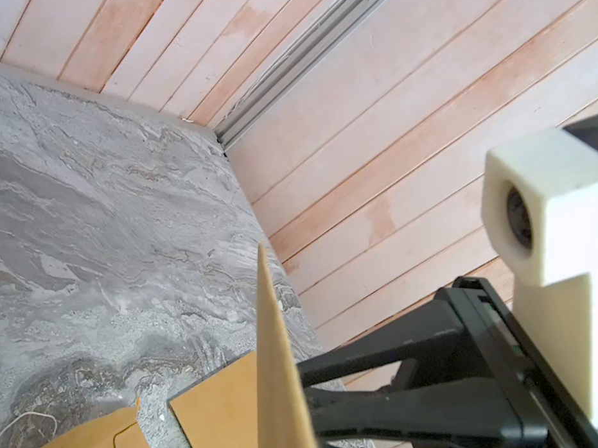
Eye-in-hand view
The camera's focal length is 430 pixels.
Give me the depth of pixel 134,447.
about 0.341 m
Between pixel 120,437 and pixel 468,443, what's the distance?
about 0.303 m
how far behind pixel 6,416, depth-wise, is pixel 189,303?
about 0.219 m
From this vantage point, how far off is pixel 120,437?
about 0.336 m
Does pixel 272,101 lie beyond 0.5 m of the camera? (yes/no)
yes
Looking at this photo, what's the depth of pixel 468,443?
about 0.136 m
